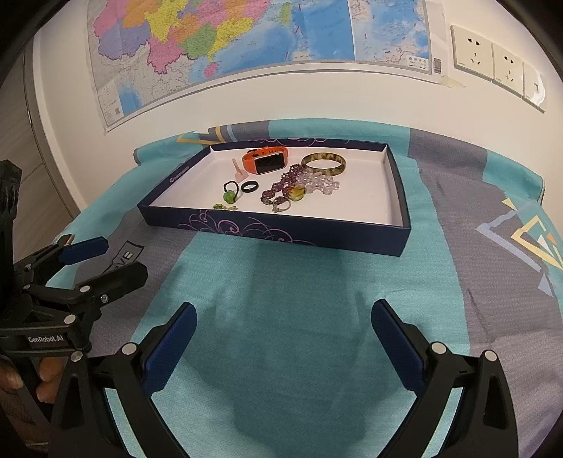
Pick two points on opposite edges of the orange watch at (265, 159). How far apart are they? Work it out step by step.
True span ~ 6.3 cm
Endpoints: (242, 164), (287, 156)
Span in pixels = sqrt((287 - 242)**2 + (164 - 156)**2) = 46 px
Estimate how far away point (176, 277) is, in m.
0.177
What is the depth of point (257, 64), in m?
0.290
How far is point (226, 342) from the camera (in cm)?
13.1
